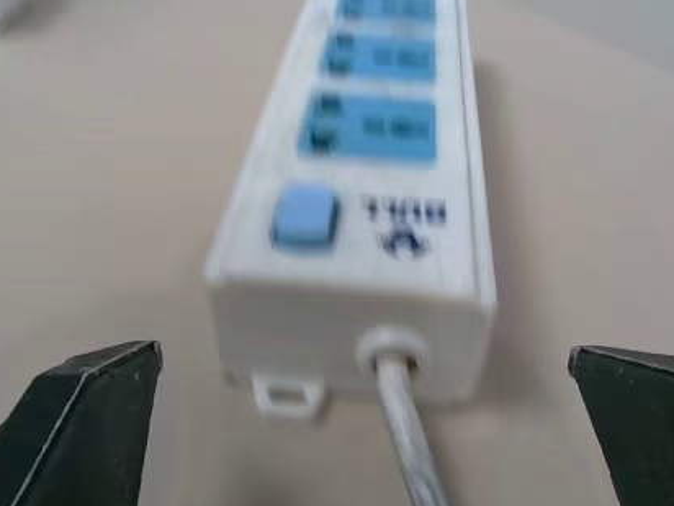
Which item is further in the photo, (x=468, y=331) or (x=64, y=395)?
(x=468, y=331)

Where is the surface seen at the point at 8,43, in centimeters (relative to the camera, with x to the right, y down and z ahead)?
(-15.2, -9.7, 29.9)

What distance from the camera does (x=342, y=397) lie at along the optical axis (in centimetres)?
16.0

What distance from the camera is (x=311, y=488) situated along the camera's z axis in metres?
0.14

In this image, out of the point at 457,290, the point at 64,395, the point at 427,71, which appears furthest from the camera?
the point at 427,71

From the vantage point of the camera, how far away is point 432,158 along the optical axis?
16.6 cm

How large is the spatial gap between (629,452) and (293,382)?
7.8 cm

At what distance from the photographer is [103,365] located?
79mm

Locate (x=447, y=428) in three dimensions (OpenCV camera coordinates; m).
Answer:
(0.027, 0.043, 0.155)

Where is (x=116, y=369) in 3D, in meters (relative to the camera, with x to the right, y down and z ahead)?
(-0.028, 0.015, 0.081)

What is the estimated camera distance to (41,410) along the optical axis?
0.221 ft

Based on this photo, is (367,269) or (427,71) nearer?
(367,269)

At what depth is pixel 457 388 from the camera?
0.475 ft

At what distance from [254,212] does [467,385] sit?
61 millimetres

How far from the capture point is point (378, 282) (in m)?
0.13

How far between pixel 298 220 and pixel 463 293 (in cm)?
3.7

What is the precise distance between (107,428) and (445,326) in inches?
3.09

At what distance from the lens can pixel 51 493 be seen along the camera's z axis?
60mm

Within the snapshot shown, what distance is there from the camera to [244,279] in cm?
13.1

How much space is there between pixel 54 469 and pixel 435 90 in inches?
6.23

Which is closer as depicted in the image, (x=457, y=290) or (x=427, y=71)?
(x=457, y=290)

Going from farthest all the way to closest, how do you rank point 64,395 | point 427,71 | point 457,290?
point 427,71
point 457,290
point 64,395

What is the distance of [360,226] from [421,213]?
16 mm
